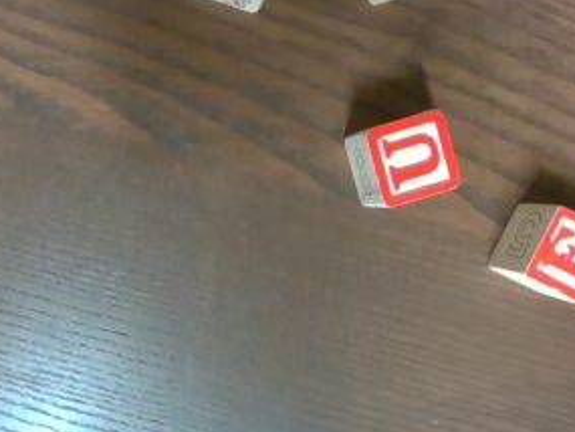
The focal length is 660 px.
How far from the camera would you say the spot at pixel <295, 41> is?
about 274mm
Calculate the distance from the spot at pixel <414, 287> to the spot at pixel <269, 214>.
about 69mm
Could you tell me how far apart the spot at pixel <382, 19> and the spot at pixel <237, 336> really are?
about 143mm
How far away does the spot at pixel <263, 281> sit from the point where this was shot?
about 274mm
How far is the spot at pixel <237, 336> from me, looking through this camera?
about 273mm
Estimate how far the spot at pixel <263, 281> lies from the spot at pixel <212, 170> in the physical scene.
about 51mm
